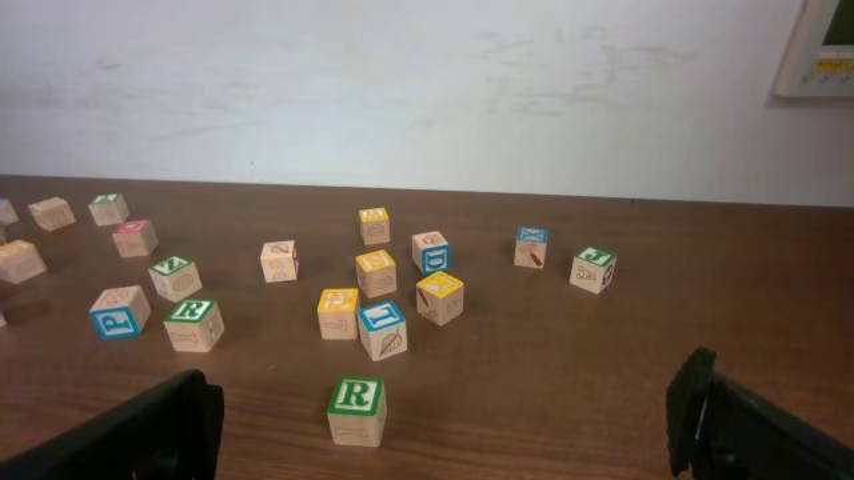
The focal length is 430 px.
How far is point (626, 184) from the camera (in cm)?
59.0
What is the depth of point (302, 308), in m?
0.397
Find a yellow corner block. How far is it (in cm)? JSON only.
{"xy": [339, 299], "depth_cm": 35.4}
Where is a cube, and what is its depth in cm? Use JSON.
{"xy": [194, 320], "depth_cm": 33.8}
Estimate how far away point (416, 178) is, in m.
0.627
